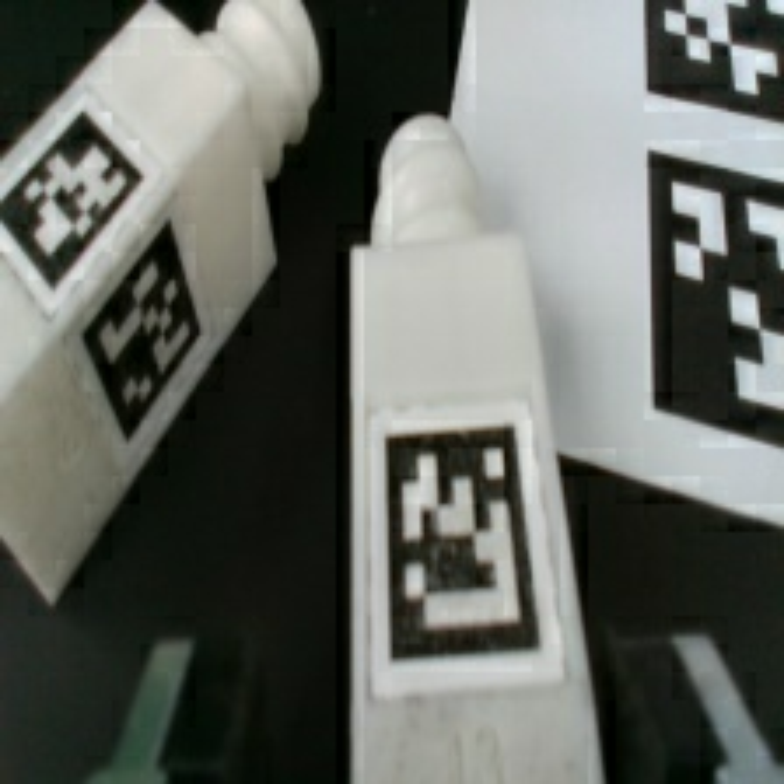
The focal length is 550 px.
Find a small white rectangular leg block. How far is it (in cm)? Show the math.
Location: (470, 652)
Edges: (356, 510), (563, 509)
Size in pixels = √((563 - 356)² + (510 - 509)²) = 207 px
Real size ≈ 3.0 cm
Depth = focal length × real size / size in pixels = 550 × 3.0 / 207 = 8.0 cm
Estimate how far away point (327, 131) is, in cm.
15.5
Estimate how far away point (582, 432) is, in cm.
11.9
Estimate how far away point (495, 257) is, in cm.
9.6
